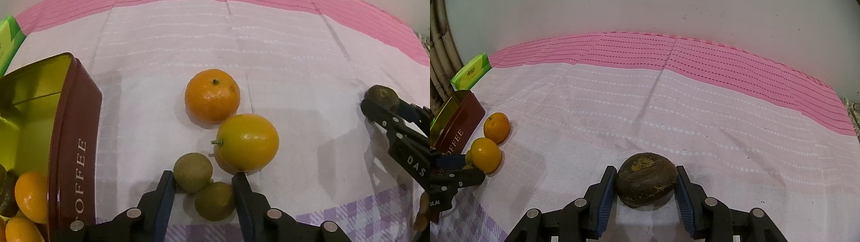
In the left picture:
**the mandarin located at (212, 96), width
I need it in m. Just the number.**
0.036

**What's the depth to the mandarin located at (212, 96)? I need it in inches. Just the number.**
4.6

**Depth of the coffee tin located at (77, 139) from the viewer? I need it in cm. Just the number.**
10.4

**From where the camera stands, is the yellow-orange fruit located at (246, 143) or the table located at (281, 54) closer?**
yellow-orange fruit

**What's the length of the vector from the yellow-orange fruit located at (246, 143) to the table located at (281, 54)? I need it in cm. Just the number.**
11.6

